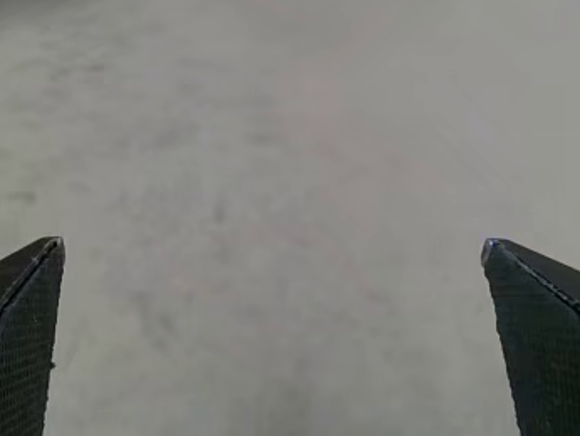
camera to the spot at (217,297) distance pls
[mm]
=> 205mm
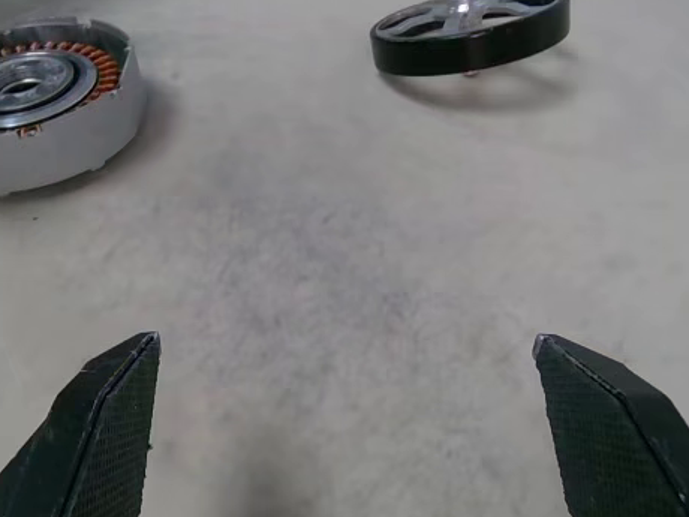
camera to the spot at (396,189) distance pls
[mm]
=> 208mm
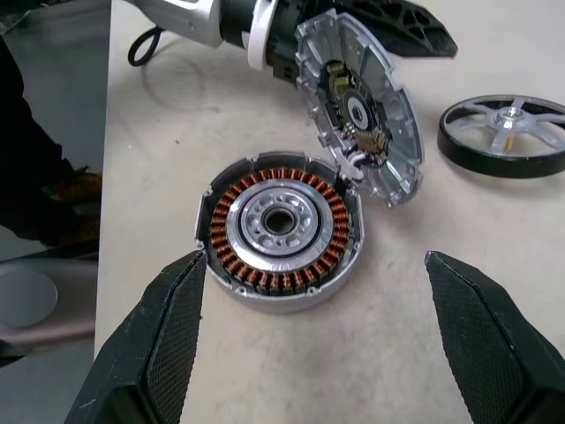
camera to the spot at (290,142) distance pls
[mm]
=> 240mm
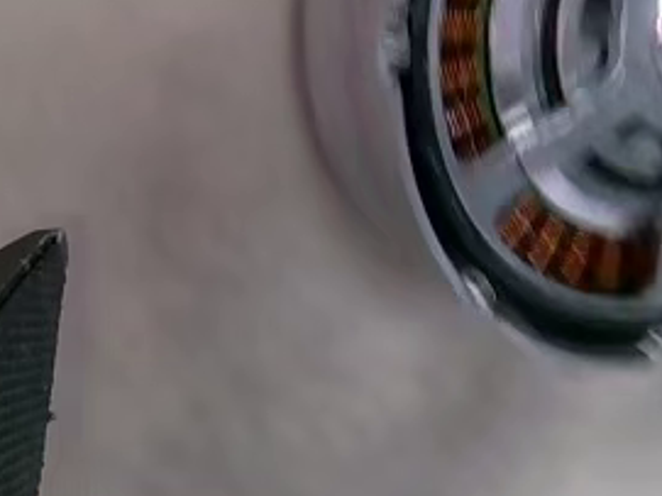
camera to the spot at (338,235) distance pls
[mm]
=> 132mm
